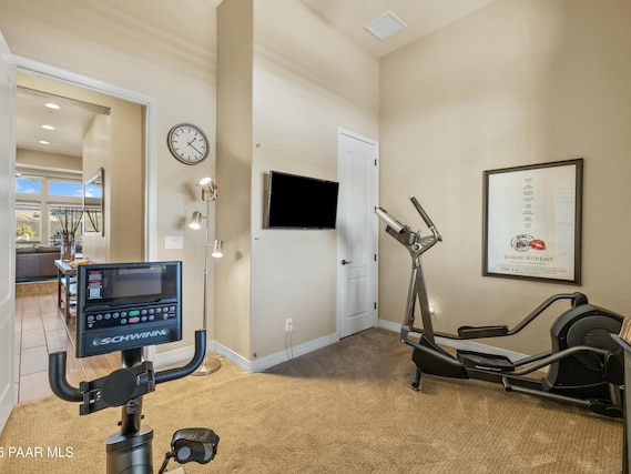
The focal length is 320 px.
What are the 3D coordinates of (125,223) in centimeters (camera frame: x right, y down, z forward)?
(-239, -17, 403)

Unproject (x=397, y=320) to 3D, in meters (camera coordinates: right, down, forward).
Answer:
(1.04, 1.05, 4.01)

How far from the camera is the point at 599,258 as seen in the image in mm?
2627

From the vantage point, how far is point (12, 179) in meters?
2.16

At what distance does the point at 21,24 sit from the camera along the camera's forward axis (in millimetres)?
2287

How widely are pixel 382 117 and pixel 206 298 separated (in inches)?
122

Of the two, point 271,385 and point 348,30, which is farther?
point 348,30

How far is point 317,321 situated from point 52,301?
16.7 feet

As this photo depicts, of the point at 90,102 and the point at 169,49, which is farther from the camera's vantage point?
the point at 90,102

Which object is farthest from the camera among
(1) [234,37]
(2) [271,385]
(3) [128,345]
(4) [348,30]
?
(4) [348,30]

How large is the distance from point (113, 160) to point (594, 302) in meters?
5.28

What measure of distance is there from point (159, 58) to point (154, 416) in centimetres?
298

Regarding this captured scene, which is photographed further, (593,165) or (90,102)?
(90,102)

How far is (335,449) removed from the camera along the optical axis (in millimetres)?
1855

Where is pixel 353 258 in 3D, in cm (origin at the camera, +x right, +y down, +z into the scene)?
(46, 26, 386)

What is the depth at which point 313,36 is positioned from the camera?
3.39 m

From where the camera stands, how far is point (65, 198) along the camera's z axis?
9080 millimetres

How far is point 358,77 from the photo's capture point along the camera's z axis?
3913 mm

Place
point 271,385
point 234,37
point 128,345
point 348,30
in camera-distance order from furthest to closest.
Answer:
point 348,30 > point 234,37 > point 271,385 > point 128,345

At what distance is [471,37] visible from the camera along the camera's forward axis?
3.38 m

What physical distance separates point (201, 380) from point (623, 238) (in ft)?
11.9

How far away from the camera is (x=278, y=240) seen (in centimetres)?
307

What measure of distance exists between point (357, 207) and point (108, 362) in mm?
3098
